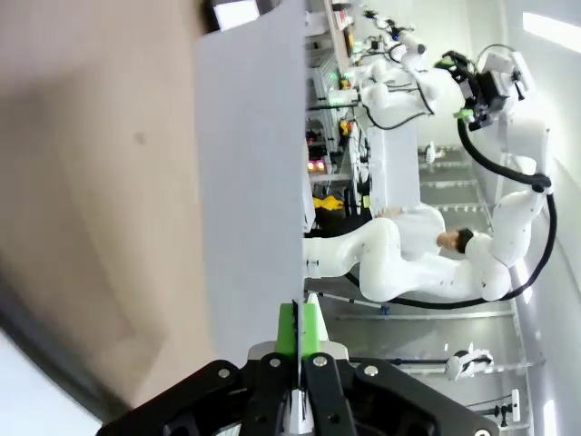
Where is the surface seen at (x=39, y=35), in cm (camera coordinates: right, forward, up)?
(-20.7, 18.0, 15.3)

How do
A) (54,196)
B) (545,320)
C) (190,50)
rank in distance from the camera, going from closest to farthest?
(54,196) < (190,50) < (545,320)

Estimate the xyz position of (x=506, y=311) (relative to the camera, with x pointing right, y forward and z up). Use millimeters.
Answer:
(2393, 2984, -985)

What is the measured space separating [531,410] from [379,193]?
104.59 inches

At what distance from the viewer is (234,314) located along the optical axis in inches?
7.26

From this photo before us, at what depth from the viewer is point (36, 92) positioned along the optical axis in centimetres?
19.0

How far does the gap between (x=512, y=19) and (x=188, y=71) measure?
3828 millimetres

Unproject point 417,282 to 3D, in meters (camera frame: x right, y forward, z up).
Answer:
(0.343, 0.828, -0.164)

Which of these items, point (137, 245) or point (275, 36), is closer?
point (275, 36)

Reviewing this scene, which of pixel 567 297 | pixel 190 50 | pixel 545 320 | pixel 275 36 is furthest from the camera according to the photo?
pixel 545 320

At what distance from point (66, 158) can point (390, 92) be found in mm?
2206

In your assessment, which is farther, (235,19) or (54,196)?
(235,19)

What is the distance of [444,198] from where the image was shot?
469.1 centimetres

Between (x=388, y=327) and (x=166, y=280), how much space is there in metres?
3.368

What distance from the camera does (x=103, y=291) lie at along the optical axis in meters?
0.265

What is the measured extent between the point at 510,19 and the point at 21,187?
411.9 cm

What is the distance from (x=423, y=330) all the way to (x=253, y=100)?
11.704 feet

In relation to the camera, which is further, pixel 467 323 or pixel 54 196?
pixel 467 323

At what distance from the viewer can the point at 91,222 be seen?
10.06 inches

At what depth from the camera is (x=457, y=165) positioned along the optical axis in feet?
16.821

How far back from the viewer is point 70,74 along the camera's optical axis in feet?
0.724

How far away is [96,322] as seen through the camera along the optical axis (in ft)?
0.827

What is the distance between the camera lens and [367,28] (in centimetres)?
377.8
